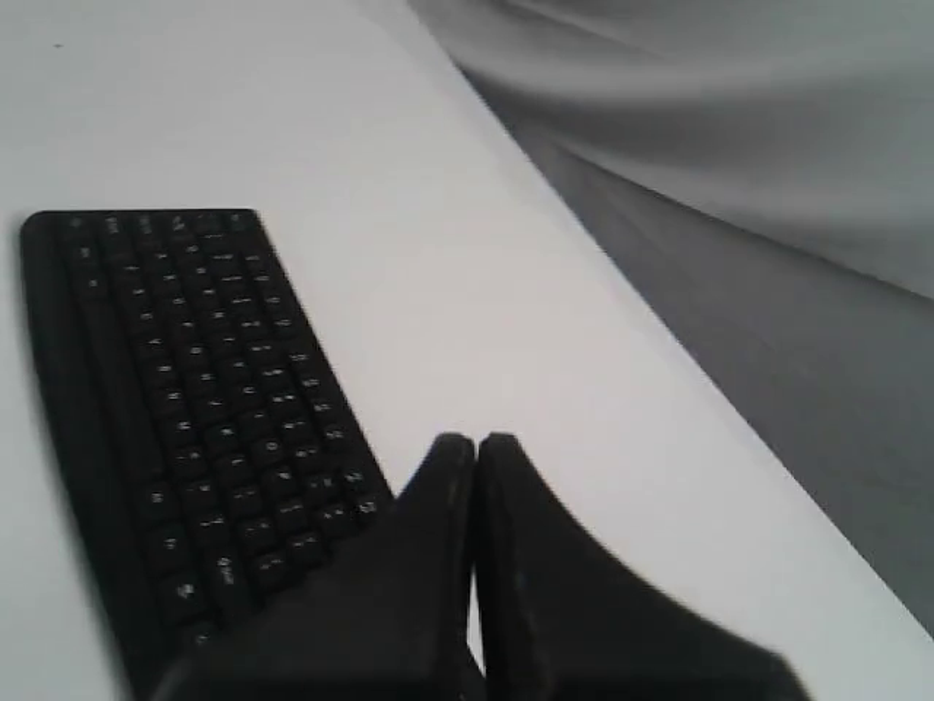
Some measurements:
(1) does the keyboard seen at (188, 380) fall within 65 centimeters of gripper tips
Solution: yes
